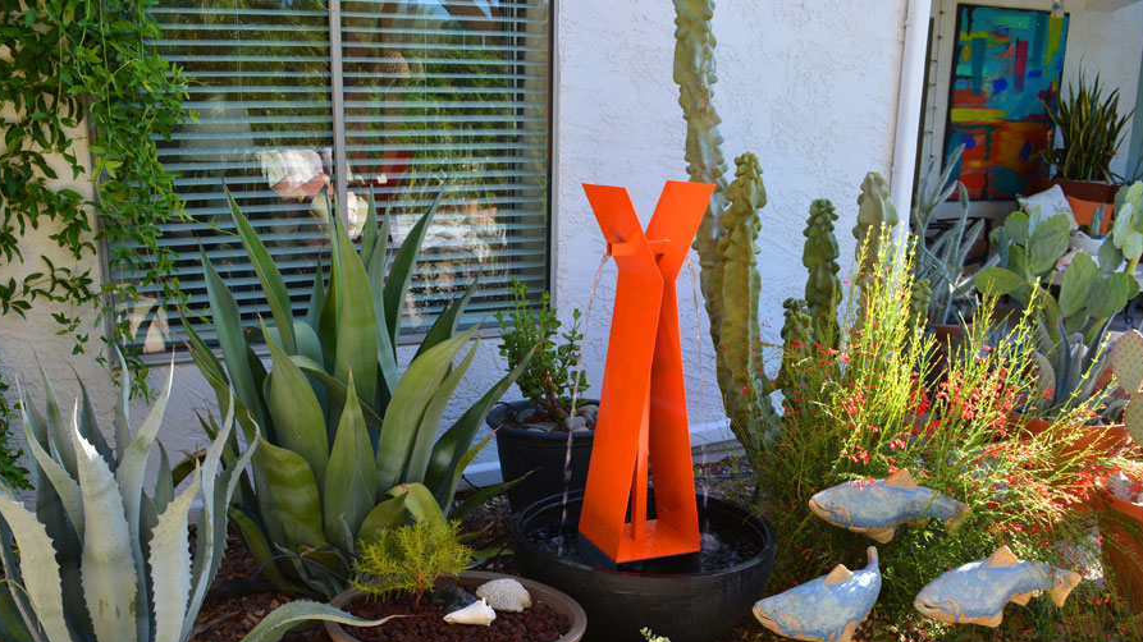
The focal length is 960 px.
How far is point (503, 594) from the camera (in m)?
2.367
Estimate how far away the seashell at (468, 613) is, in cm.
226.8
